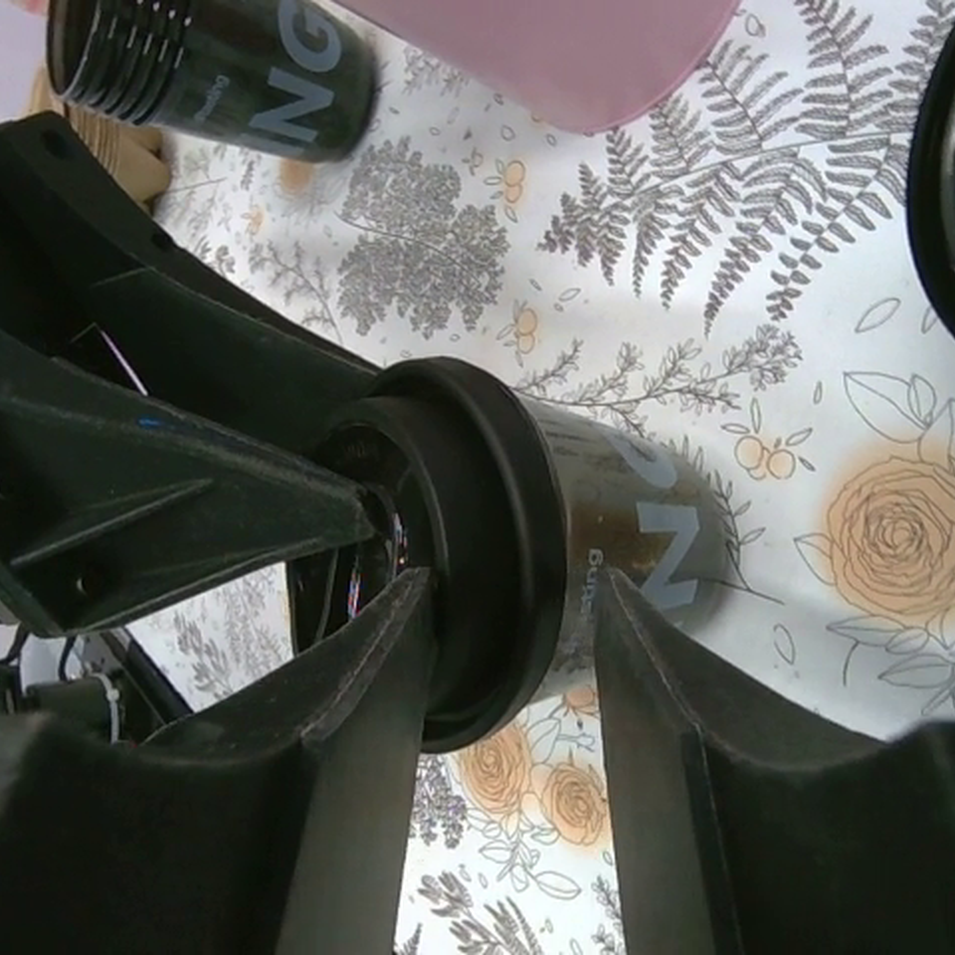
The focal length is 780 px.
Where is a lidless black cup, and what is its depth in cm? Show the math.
Position in the image: (261, 74)
Opposite edges: (50, 81), (375, 81)
Size in pixels = 375 − 50 = 325 px
Real size ≈ 13.5 cm
Depth = focal length × real size / size in pixels = 780 × 13.5 / 325 = 32.4 cm
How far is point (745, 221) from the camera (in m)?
0.229
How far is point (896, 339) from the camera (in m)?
0.197
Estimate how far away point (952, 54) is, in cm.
12.3
